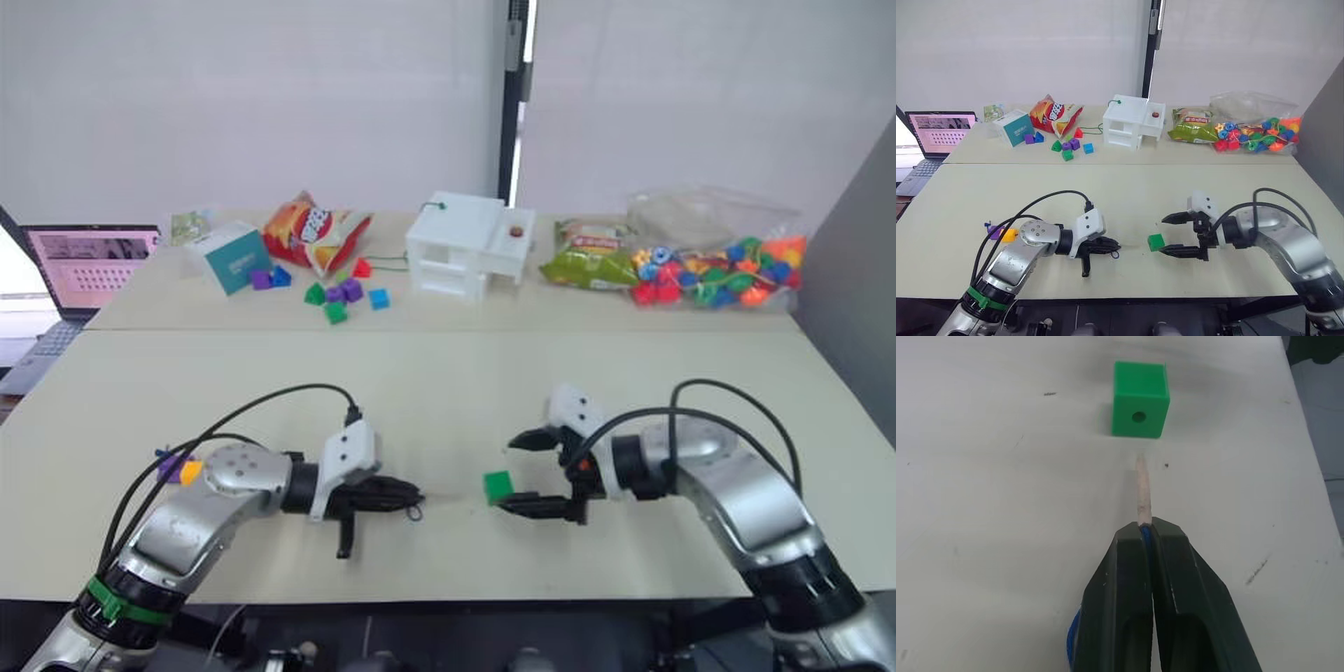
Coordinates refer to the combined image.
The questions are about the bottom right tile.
With the gripper opened to 10 millimetres, will the green block at <1139, 399> fit between the fingers? True or false?
Answer: False.
